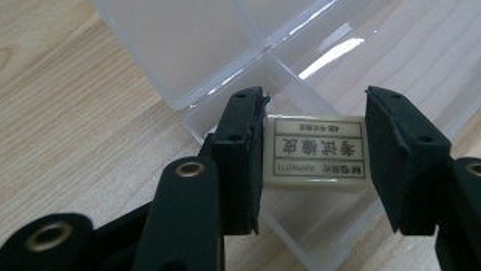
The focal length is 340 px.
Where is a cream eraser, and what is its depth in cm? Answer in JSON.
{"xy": [314, 160], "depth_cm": 9.8}
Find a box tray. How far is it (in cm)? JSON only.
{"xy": [447, 27], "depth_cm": 16.4}
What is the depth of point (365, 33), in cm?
16.2
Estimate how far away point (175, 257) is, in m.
0.050
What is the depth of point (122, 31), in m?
0.107
